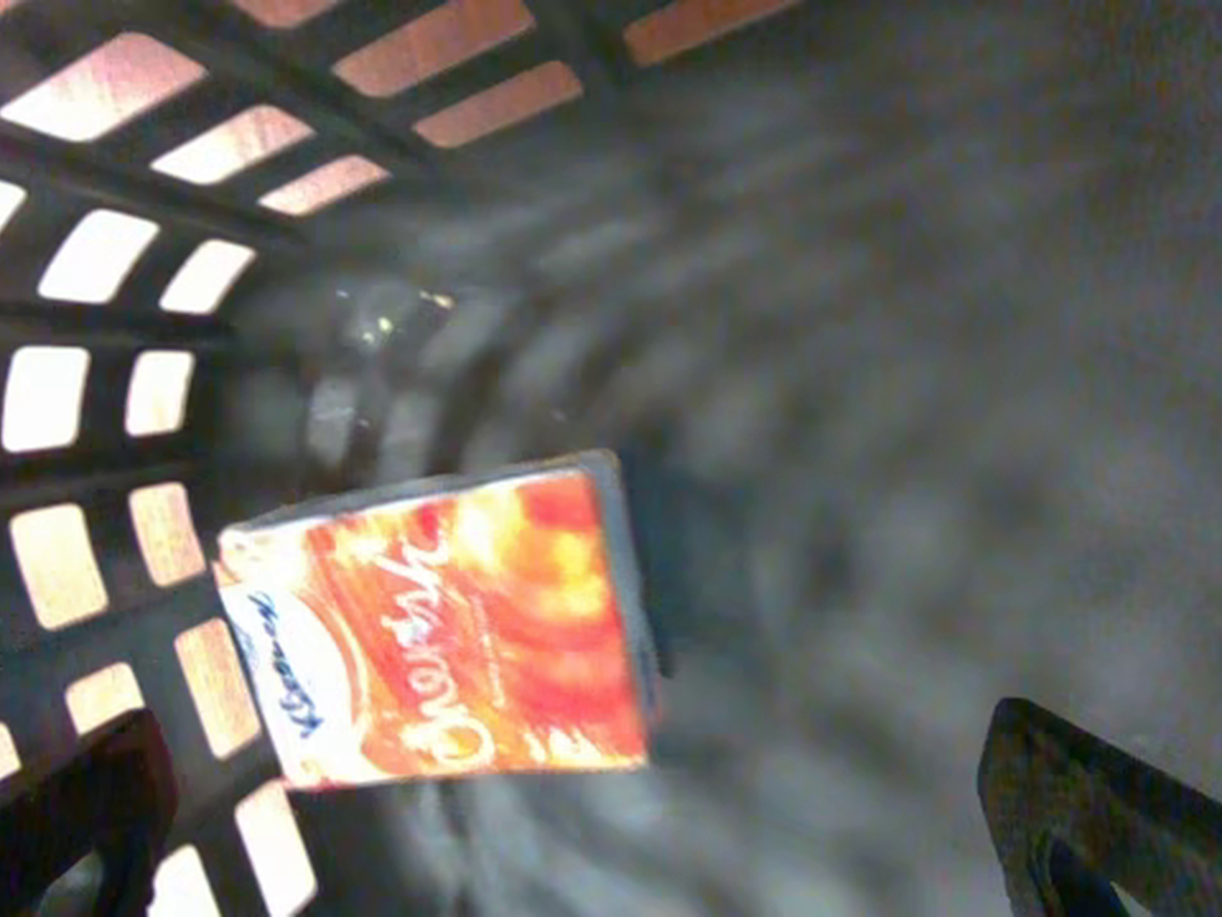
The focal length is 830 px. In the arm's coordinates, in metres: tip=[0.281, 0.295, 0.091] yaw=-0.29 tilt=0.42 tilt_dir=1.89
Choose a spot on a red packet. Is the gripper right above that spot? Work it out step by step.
Red packet: at (436, 597)
Spot straight below the gripper: (647, 628)
Error right in the image ≈ -0.035 m
Error up in the image ≈ 0.005 m
Image right, in the arm's axes = (cos(yaw), sin(yaw)) = (cos(-0.29), sin(-0.29)) = (0.958, -0.286)
Image up, in the arm's axes = (-sin(yaw), cos(yaw)) = (0.286, 0.958)
Move = error right × image right + error up × image up = -0.035 × (0.958, -0.286) + 0.005 × (0.286, 0.958) = (-0.032, 0.015) m
Target = tip + move = (0.281, 0.295) + (-0.032, 0.015) = (0.249, 0.310) m
Length of the move = √((-0.032)² + 0.015²) = 0.035 m
Lined up (within 0.02 m)? 0.035 ≥ 0.02, so no
